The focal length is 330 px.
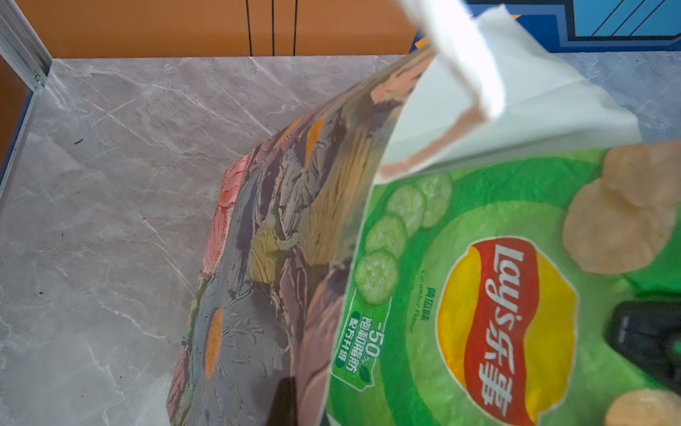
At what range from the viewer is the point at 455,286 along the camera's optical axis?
175mm

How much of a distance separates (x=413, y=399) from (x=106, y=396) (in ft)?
0.99

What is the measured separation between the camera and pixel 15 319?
0.996 feet

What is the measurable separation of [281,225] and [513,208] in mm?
118

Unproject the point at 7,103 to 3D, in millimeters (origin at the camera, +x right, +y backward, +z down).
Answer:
(-478, -410, -147)

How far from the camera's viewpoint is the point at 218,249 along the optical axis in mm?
175

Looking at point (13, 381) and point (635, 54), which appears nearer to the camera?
point (13, 381)

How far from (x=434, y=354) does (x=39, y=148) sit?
516mm

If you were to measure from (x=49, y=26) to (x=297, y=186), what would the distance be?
0.58 m

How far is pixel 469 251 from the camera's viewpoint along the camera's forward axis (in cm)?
17.5

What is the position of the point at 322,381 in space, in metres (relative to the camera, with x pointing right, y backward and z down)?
(-0.004, -0.072, 0.035)

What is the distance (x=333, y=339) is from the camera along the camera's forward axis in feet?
0.24

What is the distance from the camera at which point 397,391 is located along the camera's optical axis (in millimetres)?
180

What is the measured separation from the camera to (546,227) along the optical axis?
0.16 m

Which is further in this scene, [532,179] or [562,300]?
[532,179]

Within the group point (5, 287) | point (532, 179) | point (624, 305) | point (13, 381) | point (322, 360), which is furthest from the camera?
point (5, 287)

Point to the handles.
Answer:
(448,26)

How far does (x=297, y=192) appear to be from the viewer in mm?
111
